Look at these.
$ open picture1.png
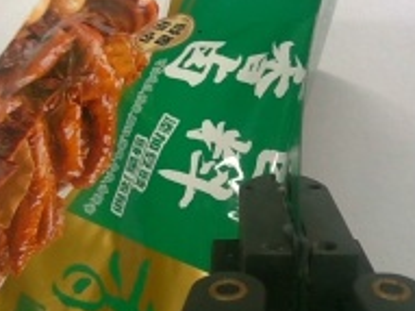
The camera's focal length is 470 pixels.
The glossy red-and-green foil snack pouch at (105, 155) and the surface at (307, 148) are seventy-five millimetres apart.
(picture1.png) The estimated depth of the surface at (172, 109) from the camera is one hundred seventy-nine millimetres.
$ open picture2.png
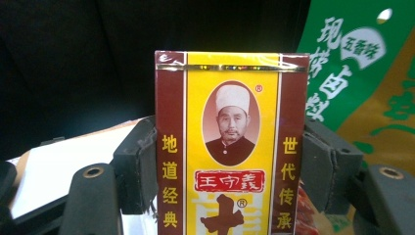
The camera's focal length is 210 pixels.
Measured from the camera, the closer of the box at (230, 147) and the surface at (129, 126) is the box at (230, 147).
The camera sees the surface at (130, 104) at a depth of one thousand two hundred twenty millimetres.
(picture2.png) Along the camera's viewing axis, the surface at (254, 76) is eighty-two millimetres out.
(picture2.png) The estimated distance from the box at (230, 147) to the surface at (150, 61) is one thousand one hundred thirty-one millimetres.
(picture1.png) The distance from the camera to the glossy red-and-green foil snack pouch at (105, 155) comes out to one hundred seventy-nine millimetres.
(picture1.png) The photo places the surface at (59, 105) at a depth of one hundred ninety-six millimetres.
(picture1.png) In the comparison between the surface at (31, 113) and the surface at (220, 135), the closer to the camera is the surface at (220, 135).
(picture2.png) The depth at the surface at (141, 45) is one thousand seventy-three millimetres.
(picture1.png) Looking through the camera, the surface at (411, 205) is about one hundred fifty-six millimetres away.
